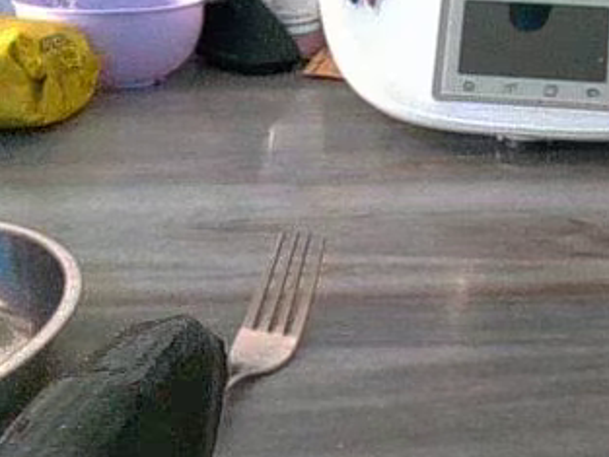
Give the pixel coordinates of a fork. (271, 308)
